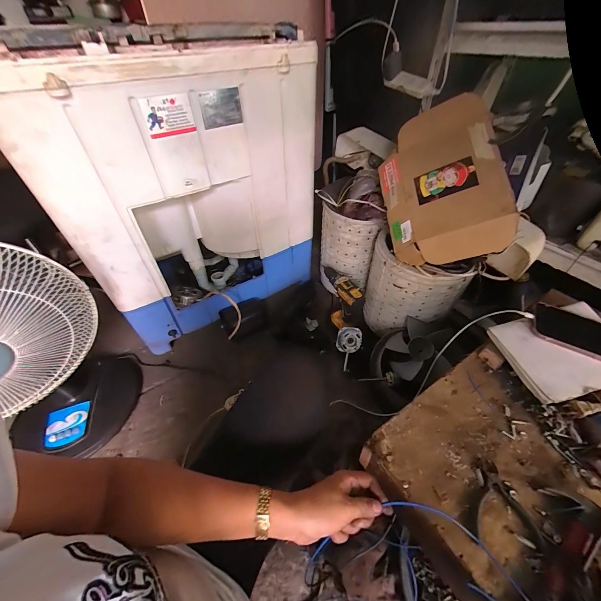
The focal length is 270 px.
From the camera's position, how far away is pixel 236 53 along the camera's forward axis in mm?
560

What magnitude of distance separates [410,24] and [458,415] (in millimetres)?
911

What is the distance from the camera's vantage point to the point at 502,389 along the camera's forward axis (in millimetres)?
501

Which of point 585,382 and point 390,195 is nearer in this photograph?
point 585,382

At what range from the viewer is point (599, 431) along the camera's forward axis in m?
0.417

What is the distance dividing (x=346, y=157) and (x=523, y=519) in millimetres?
975

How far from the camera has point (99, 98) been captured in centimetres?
47.6

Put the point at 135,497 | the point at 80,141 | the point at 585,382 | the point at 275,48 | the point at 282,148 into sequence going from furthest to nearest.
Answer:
the point at 282,148 → the point at 275,48 → the point at 80,141 → the point at 585,382 → the point at 135,497

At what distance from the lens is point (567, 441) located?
42.9 centimetres

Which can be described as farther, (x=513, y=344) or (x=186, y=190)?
(x=186, y=190)

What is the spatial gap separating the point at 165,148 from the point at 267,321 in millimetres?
605

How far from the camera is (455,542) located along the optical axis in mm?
354

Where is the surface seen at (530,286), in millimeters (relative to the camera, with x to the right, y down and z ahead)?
(696, -43, 820)

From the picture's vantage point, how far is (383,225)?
32.59 inches

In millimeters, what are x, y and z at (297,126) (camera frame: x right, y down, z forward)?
(-9, -498, 774)

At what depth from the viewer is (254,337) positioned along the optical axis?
38.69 inches

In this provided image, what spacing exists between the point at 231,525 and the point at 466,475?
13.52 inches

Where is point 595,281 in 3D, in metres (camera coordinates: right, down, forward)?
(0.673, -0.044, 0.617)

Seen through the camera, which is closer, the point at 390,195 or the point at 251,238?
the point at 390,195

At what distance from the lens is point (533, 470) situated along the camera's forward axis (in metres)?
0.406

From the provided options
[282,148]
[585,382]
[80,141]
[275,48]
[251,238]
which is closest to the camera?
[585,382]

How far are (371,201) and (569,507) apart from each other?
74.4cm

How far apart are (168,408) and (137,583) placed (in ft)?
2.351
